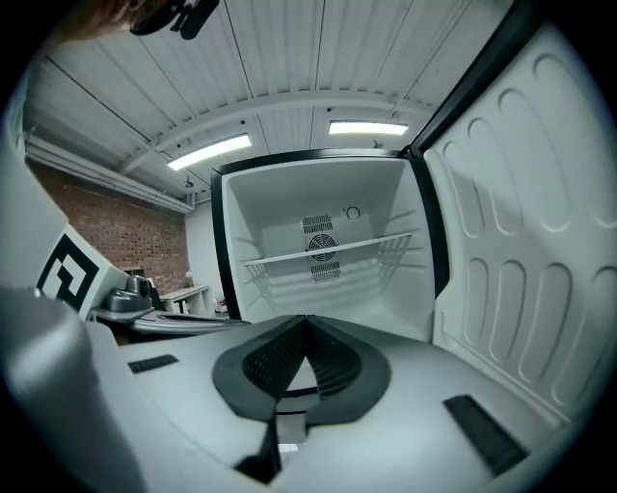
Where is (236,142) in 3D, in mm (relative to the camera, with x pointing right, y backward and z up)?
(-854, -1453, 1239)

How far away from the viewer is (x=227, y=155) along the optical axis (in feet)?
6.856

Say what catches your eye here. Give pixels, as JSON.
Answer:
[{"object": "bare wire shelf", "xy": [329, 249]}]

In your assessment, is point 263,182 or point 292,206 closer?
point 263,182

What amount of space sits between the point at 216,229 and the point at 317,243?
0.917 ft

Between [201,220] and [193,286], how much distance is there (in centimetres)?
154.8

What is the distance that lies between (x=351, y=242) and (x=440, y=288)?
272mm

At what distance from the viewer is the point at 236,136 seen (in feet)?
4.571

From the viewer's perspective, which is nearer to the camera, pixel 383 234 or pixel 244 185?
pixel 244 185

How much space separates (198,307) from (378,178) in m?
3.505

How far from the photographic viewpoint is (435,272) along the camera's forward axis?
0.759ft

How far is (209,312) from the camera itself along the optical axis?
2694mm

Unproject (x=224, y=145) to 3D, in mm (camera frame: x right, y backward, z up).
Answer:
(-1015, -1441, 1202)

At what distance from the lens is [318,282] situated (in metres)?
0.431

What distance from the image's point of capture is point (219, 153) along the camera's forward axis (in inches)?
60.99

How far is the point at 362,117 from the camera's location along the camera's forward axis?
1.720 metres

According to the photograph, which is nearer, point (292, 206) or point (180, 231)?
point (292, 206)

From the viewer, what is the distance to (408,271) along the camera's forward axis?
0.309 meters
